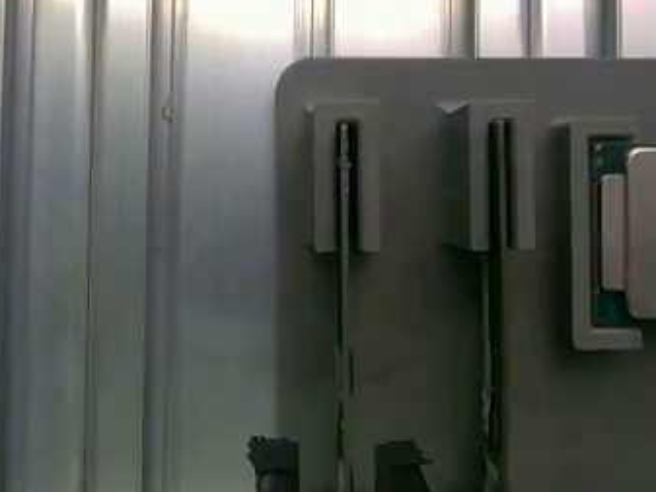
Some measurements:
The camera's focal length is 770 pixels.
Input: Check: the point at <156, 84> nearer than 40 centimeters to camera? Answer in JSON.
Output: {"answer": true}
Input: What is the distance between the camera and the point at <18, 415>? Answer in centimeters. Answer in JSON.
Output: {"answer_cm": 20.2}
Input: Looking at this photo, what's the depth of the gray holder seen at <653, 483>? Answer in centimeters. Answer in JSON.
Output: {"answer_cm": 20.9}
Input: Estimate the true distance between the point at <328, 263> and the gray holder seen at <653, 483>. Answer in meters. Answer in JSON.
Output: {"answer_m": 0.103}
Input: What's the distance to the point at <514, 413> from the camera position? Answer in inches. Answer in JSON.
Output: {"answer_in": 8.1}
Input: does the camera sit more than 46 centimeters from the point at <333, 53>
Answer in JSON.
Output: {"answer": false}
